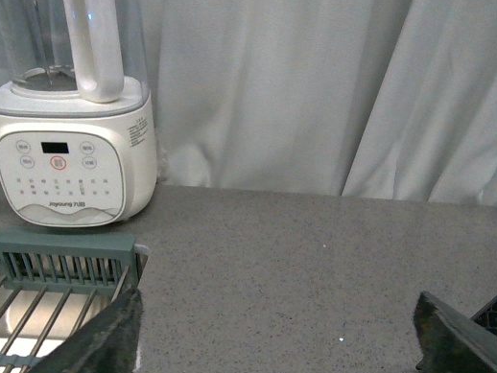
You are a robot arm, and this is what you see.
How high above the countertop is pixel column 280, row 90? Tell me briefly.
Measured up from the countertop, pixel column 280, row 90 is at 17.7 centimeters.
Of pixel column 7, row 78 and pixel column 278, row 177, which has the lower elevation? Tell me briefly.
The one that's lower is pixel column 278, row 177.
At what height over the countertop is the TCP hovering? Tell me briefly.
The tool tip's height over the countertop is 24.4 centimeters.
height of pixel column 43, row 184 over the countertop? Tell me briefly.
Relative to the countertop, the height of pixel column 43, row 184 is 8.6 centimeters.
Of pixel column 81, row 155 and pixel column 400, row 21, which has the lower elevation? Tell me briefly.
Of pixel column 81, row 155 and pixel column 400, row 21, pixel column 81, row 155 is lower.
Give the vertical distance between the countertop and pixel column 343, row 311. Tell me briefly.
Measured up from the countertop, pixel column 343, row 311 is at 0.0 centimeters.
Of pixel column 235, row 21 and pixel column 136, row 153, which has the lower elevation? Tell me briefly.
Of pixel column 235, row 21 and pixel column 136, row 153, pixel column 136, row 153 is lower.
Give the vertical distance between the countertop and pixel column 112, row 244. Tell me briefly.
Measured up from the countertop, pixel column 112, row 244 is at 0.0 centimeters.
